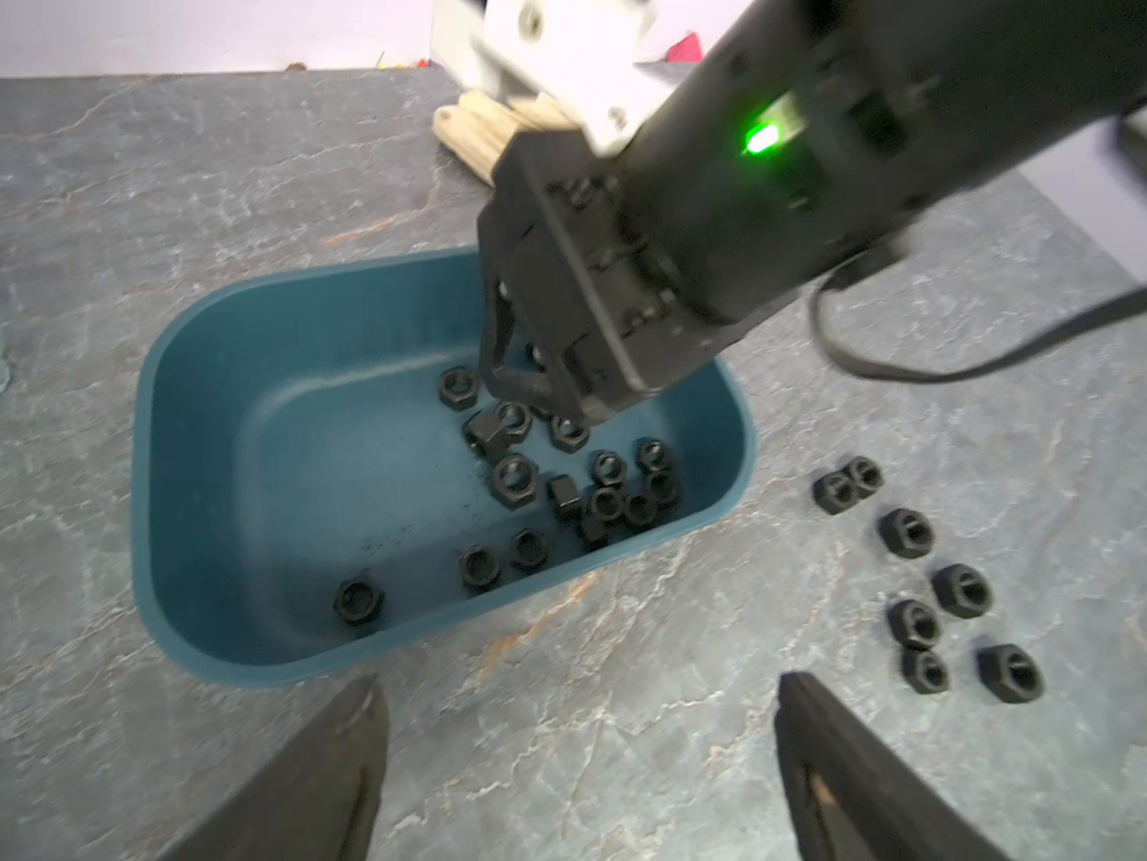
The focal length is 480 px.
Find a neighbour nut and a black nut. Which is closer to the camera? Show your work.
Neighbour nut: pixel (457, 387), depth ≈ 27.8 cm
Black nut: pixel (1007, 668), depth ≈ 24.7 cm
Comparison: 24.7 < 27.8
Closer: black nut
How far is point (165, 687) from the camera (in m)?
0.197
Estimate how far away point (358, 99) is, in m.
0.395
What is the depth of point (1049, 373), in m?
0.378
